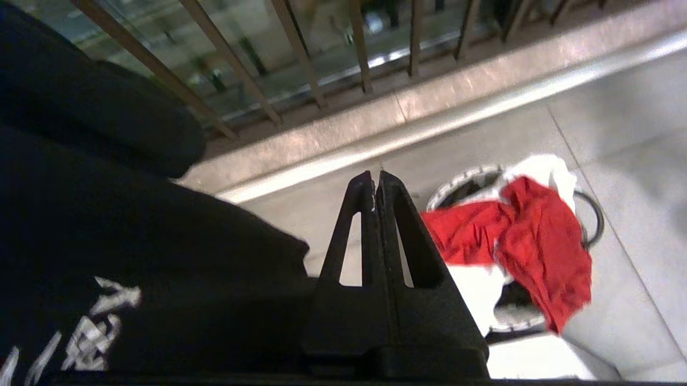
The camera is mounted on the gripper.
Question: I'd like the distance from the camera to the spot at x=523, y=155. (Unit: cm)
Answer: 117.8 centimetres

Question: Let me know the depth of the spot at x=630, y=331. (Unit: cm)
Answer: 101.9 centimetres

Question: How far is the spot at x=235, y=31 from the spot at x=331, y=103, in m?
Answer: 0.351 metres

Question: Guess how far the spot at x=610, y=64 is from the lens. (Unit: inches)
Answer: 43.0 inches

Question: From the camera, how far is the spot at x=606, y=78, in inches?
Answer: 46.4 inches

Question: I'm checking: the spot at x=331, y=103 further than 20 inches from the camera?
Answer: yes

